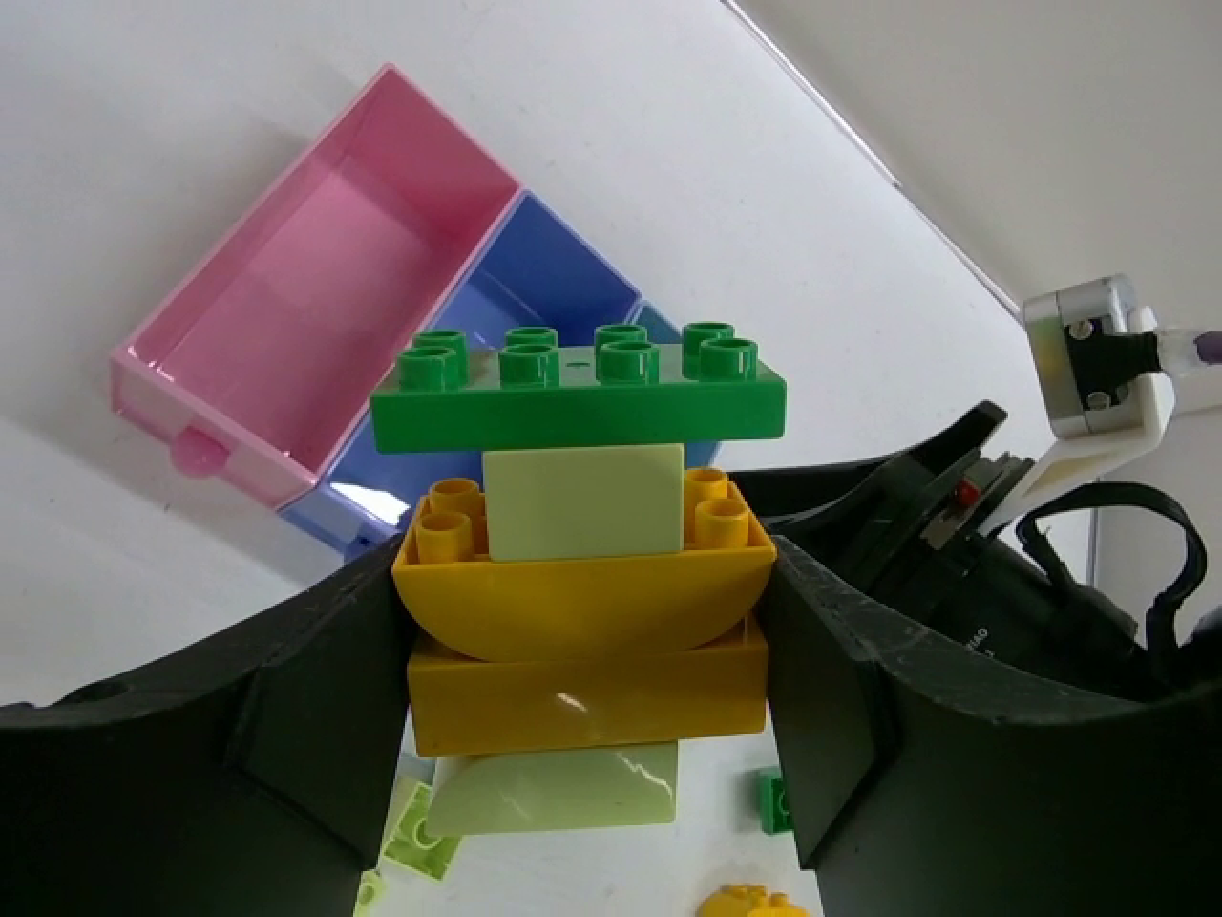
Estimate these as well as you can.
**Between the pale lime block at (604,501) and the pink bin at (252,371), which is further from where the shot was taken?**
the pink bin

